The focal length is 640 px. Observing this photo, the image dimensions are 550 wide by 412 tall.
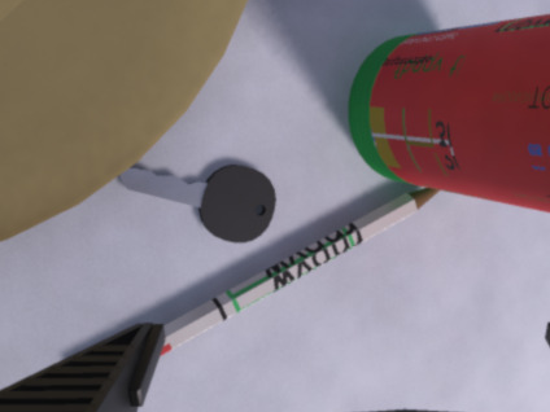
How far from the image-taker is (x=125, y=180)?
7.96 inches

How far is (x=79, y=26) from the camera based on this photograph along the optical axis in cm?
18.5

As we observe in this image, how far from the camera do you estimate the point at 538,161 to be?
0.152 m

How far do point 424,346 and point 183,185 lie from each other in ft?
0.407

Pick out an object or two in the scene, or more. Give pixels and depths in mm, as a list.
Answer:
- pencil (292,268): 223 mm
- key (215,198): 214 mm

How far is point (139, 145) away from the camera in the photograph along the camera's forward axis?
0.612ft

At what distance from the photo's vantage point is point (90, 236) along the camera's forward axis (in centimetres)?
20.3

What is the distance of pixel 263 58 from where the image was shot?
0.217m

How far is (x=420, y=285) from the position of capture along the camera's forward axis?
0.257m

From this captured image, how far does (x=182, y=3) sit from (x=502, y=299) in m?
0.183

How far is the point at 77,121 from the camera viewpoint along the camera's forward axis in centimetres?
18.3

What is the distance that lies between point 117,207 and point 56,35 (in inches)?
2.08

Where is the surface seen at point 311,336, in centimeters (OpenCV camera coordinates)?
(1.4, 4.9, 24.0)

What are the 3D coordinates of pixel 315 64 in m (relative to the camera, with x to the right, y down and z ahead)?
(0.014, -0.049, 0.224)
